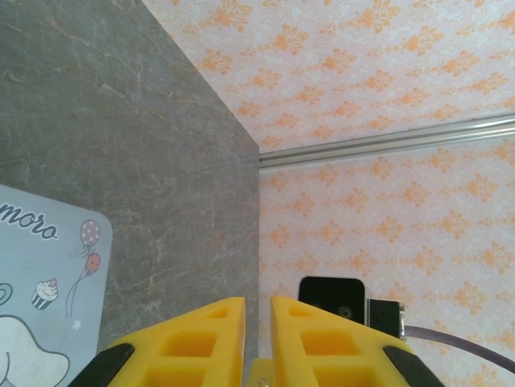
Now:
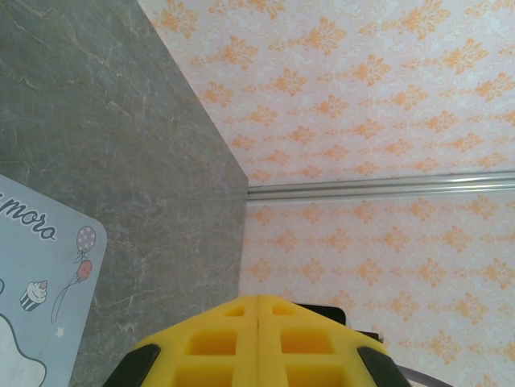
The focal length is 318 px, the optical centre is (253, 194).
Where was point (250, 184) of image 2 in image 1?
[261, 151]
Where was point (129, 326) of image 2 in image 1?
[153, 305]
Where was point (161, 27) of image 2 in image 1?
out of view
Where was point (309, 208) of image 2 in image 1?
[323, 169]
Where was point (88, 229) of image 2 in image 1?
[91, 222]
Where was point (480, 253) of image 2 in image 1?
[507, 200]
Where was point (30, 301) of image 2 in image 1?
[41, 300]
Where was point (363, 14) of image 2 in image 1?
out of view
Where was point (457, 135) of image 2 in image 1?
[478, 77]
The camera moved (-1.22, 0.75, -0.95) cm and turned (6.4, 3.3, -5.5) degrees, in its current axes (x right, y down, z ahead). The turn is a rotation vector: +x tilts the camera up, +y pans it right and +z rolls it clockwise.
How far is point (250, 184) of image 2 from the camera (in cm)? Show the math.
Same point in image 1: (261, 151)
Lens distortion: small
With the camera's turn undone = (261, 151) rotated by (-6.4, -3.3, 5.5) degrees = (245, 187)
Disparity in x = 245 - 250 = -5 px, too small to triangulate
Estimated depth ≈ 83.2 cm
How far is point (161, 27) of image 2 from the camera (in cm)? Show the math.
Same point in image 1: out of view, so can't triangulate
Estimated depth ≈ 43.3 cm
